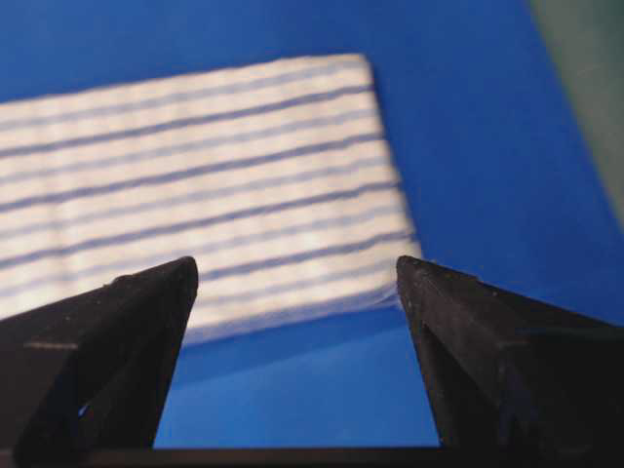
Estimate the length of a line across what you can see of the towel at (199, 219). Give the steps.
Actual size: about 13.9 cm
Opposite edges: (178, 76), (218, 338)
Size in the image = sqrt((218 - 178)^2 + (338 - 76)^2) = 265 px
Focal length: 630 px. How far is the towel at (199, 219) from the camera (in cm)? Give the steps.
Depth = focal length * actual size / size in the image = 630 * 13.9 / 265 = 33.0 cm
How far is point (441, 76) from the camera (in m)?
0.351
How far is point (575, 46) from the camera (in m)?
0.359
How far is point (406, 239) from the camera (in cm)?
31.7
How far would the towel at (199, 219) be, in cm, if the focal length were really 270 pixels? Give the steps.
Depth = focal length * actual size / size in the image = 270 * 13.9 / 265 = 14.2 cm
